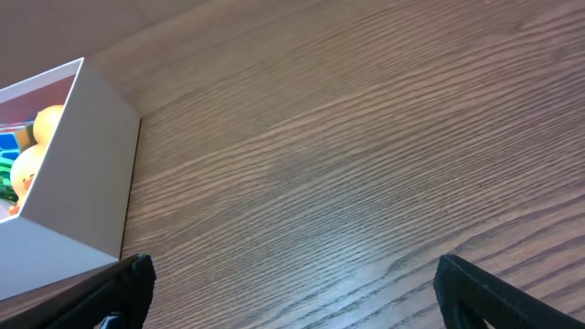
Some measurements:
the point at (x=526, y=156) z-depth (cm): 21.7
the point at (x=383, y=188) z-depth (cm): 23.2
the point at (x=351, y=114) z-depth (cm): 28.5
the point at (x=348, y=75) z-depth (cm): 32.0
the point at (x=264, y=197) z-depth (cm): 25.7
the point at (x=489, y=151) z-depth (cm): 22.7
